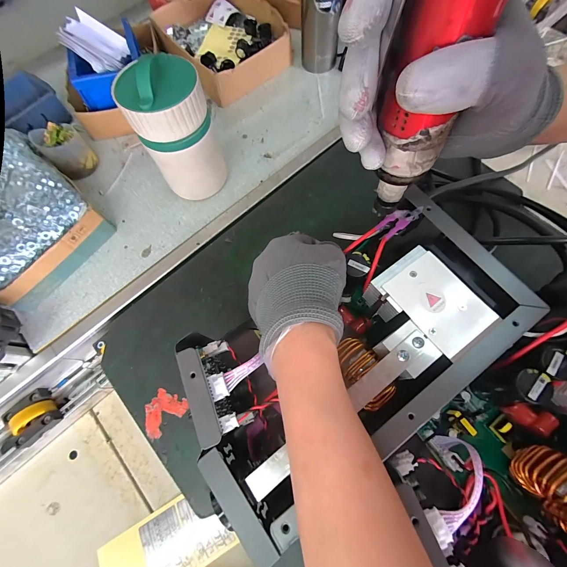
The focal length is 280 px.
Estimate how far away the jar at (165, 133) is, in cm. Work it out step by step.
Edges: (137, 59), (222, 188)
Physical size ~ 20.3 cm
Size in the image = sqrt((222 - 137)**2 + (188 - 59)**2) = 154 px
Distance = focal length * physical size / size in the image = 280 * 20.3 / 154 = 36.9 cm
